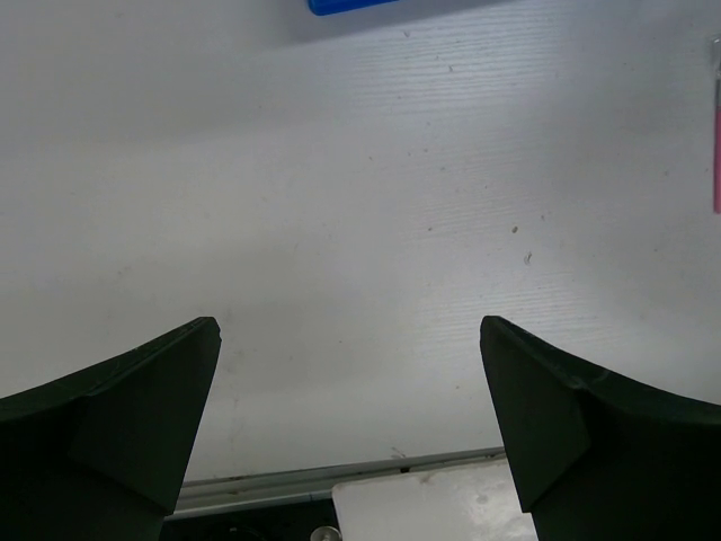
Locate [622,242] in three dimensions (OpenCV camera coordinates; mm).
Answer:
(218, -29, 368)

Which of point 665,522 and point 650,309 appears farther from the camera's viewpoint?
point 650,309

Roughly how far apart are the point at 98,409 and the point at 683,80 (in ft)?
1.399

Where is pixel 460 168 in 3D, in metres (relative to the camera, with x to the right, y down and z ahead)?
(0.077, -0.086, 0.350)

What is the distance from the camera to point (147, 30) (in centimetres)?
31.9

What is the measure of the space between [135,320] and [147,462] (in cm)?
31.1

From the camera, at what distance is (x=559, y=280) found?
375 millimetres

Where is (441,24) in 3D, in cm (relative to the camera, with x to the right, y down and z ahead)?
(5.7, -18.6, 32.2)

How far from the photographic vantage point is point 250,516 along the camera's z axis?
1.405 feet

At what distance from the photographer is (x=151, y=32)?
31.9cm

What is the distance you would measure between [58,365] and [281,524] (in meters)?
0.257

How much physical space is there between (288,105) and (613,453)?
32.3 centimetres

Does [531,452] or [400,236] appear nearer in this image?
[531,452]

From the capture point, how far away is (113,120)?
334mm

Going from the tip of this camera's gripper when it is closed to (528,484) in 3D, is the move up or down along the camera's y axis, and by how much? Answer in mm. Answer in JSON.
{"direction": "down", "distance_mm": 35}

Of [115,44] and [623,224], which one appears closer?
[115,44]

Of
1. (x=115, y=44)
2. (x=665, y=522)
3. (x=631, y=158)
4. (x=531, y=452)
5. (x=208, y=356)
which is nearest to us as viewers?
(x=665, y=522)

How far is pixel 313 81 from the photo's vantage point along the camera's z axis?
0.330 meters

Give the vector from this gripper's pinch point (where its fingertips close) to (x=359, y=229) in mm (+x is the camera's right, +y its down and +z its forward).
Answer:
(3, -55, 211)

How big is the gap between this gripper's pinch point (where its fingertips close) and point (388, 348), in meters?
0.245

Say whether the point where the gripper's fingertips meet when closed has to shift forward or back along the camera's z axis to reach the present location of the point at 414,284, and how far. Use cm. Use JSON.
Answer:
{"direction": "forward", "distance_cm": 22.4}

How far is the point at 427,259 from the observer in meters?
0.368

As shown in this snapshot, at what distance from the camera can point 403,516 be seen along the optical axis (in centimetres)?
42.9

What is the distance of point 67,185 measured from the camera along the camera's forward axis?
1.135 feet

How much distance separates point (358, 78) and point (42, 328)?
338 mm

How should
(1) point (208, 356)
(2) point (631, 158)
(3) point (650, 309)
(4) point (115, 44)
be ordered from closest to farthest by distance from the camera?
1. (1) point (208, 356)
2. (4) point (115, 44)
3. (2) point (631, 158)
4. (3) point (650, 309)

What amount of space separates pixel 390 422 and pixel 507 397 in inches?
11.91
